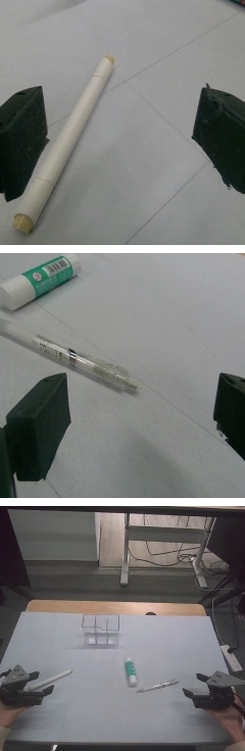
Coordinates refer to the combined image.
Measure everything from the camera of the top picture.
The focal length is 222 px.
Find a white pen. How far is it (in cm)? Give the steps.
Position in the image: (68, 138)
Edge pixels: (18, 231), (108, 55)
Size in pixels = √((108 - 18)² + (231 - 55)²) = 198 px
Real size ≈ 14.3 cm
Distance from the camera = focal length × real size / size in pixels = 222 × 14.3 / 198 = 16.0 cm
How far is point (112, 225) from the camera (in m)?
0.13
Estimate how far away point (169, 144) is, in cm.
16.3
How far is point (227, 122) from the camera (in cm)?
8.5
